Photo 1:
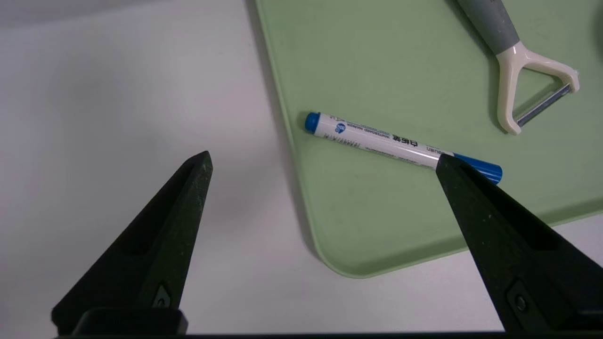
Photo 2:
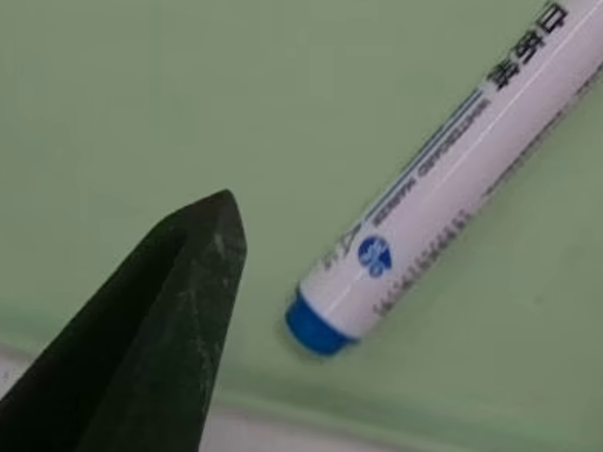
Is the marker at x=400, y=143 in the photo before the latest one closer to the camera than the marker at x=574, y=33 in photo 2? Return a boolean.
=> False
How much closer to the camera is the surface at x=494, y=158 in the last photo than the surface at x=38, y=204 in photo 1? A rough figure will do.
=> 0.03 metres
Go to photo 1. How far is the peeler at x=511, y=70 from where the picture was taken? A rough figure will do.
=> 0.22 metres
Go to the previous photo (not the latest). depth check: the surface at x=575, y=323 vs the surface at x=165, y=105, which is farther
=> The surface at x=165, y=105
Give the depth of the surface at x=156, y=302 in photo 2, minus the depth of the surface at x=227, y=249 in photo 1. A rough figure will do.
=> -0.11 metres
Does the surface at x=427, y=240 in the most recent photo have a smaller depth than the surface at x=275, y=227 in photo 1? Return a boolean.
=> True
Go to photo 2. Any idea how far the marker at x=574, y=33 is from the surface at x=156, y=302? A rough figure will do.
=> 0.10 metres
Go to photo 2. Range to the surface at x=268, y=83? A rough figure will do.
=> 0.20 metres
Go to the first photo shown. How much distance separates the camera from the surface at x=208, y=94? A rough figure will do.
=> 0.22 metres
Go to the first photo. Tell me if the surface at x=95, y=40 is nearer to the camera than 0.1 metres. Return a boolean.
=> False
